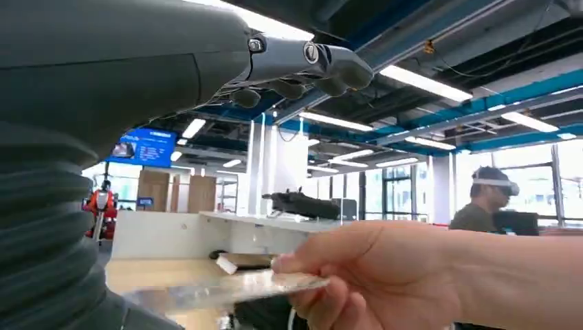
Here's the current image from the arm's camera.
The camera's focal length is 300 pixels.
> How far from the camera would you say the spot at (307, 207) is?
Around 29.6 inches.
